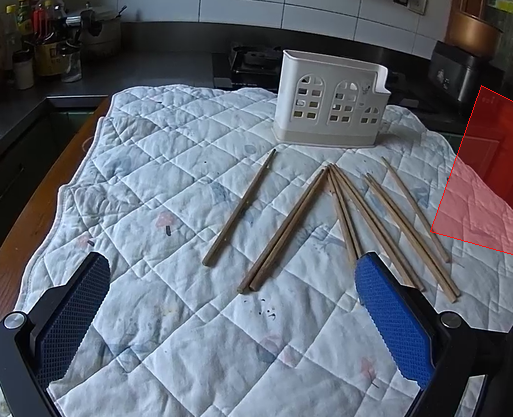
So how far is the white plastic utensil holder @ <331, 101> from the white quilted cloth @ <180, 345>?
40.9 centimetres

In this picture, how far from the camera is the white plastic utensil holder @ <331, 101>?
46.1 centimetres

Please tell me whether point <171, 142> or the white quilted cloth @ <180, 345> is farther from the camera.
point <171, 142>

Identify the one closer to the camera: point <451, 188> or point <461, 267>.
point <461, 267>

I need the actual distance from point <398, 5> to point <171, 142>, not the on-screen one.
125.9 centimetres

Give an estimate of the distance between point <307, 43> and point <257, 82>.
48.4 centimetres

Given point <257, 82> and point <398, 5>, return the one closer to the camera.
point <257, 82>

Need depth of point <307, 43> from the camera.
111.4 centimetres

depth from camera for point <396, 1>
103.2 centimetres

